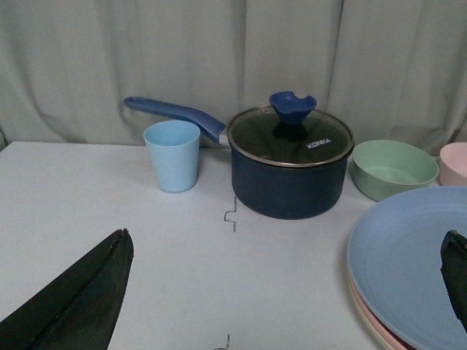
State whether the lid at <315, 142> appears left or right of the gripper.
It's right for the lid at <315, 142>.
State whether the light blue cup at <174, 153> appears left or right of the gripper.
It's left for the light blue cup at <174, 153>.
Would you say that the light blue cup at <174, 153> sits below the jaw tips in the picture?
No.
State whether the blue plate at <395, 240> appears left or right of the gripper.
It's right for the blue plate at <395, 240>.
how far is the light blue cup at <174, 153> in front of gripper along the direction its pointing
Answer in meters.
The light blue cup at <174, 153>: 0.353 m.
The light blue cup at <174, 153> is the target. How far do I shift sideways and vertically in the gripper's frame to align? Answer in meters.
The gripper should go 0.100 m to the left and 0.178 m down.
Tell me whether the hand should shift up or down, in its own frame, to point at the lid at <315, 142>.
In the end effector's frame, pointing straight at the lid at <315, 142> requires the gripper to move down.
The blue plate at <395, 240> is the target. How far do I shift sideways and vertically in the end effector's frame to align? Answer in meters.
The sideways and vertical offset from the gripper's axis to the blue plate at <395, 240> is 0.171 m to the right and 0.244 m down.
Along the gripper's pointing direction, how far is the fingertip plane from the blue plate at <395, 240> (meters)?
0.259 m ahead.
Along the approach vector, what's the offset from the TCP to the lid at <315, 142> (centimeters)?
About 34.6 cm along the axis.
